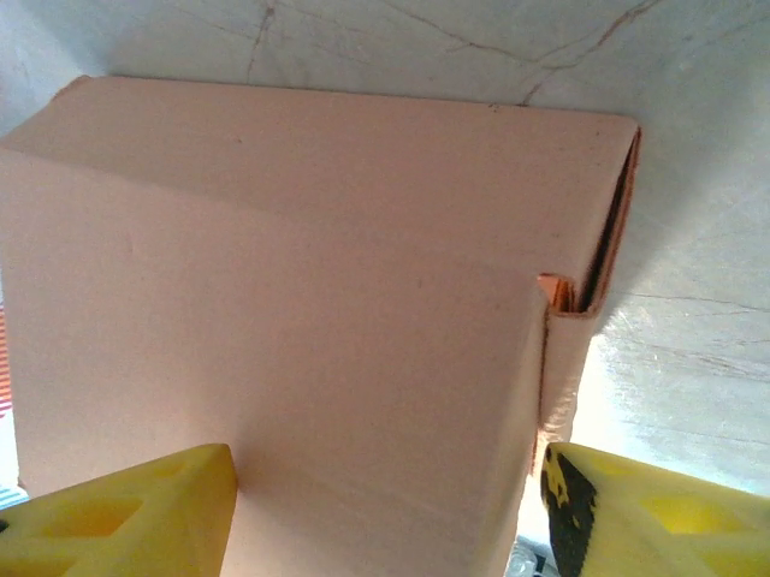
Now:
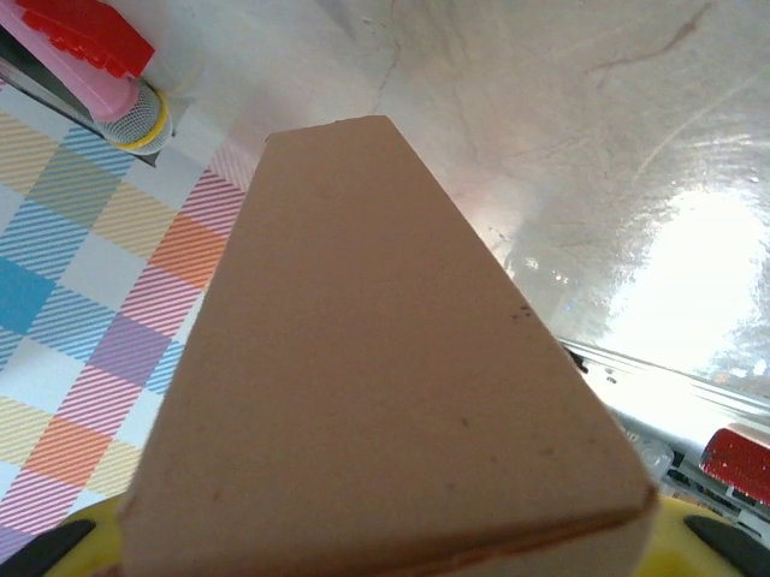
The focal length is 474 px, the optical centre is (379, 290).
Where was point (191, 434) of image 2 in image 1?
moved
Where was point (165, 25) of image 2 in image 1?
out of view
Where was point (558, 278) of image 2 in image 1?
hidden
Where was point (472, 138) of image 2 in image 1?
hidden
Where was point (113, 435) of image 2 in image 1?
out of view
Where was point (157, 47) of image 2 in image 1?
out of view
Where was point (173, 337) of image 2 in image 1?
out of view
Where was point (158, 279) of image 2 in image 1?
out of view
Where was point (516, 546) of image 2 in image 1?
on the gripper
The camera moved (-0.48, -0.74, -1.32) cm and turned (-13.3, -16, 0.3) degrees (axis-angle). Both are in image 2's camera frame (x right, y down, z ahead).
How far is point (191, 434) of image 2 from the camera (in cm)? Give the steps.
Match in image 1: it moved, so can't triangulate
Estimated depth ≈ 5.8 cm
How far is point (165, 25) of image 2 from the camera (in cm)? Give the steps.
Match in image 1: out of view, so can't triangulate
Estimated depth ≈ 21.6 cm
